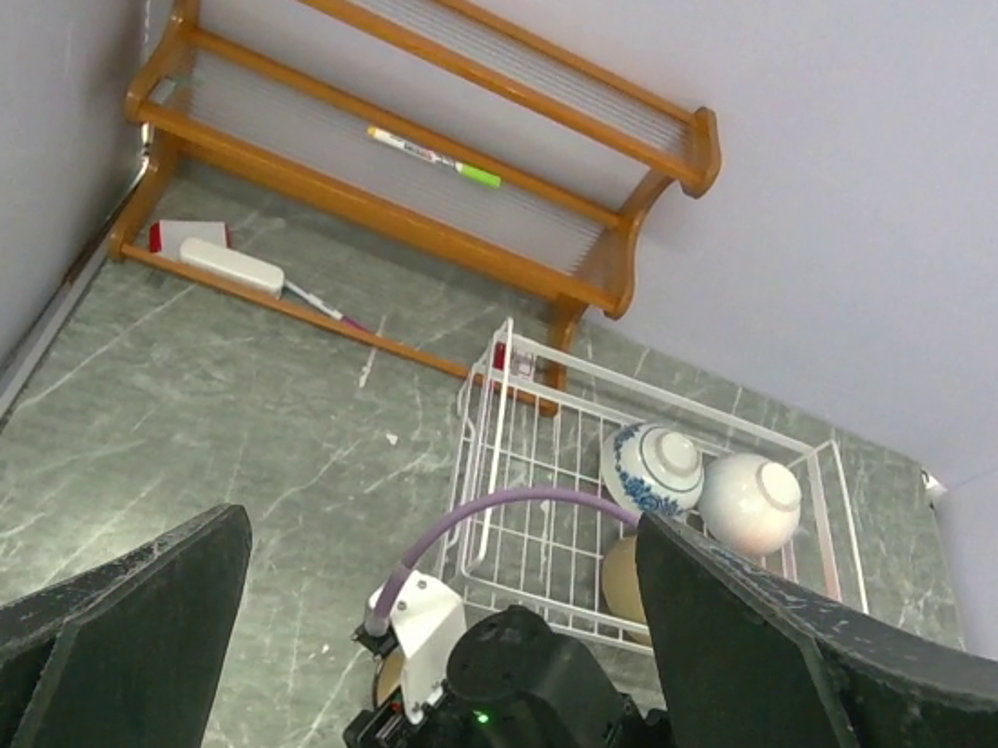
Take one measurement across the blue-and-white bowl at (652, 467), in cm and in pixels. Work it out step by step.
Real size ≈ 10.3 cm
Edges: (601, 469), (703, 469)
Apparent size = 703 − 601 = 102 px
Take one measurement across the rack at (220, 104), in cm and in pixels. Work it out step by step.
Real size ≈ 49.5 cm
Edges: (138, 75), (635, 247)
Apparent size = √((635 − 138)² + (247 − 75)²) = 526 px
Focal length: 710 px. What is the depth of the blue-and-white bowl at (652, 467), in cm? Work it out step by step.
Distance from the camera = focal length × real size / apparent size = 710 × 10.3 / 102 = 71.7 cm
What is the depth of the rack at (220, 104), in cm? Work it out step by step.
Distance from the camera = focal length × real size / apparent size = 710 × 49.5 / 526 = 66.8 cm
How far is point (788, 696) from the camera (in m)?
0.07
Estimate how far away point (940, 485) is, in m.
1.05
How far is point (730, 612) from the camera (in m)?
0.09
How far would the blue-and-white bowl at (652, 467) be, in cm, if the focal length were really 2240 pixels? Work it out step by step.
Distance from the camera = focal length × real size / apparent size = 2240 × 10.3 / 102 = 226.2 cm
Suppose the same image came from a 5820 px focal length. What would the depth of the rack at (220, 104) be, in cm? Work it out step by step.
Distance from the camera = focal length × real size / apparent size = 5820 × 49.5 / 526 = 547.7 cm
